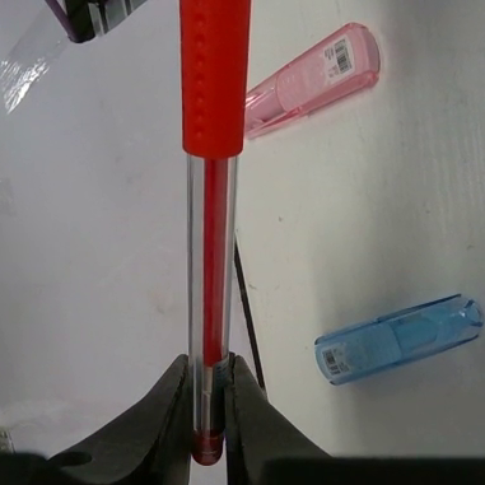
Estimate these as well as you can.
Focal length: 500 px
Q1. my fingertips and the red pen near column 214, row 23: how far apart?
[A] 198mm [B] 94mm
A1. [B]

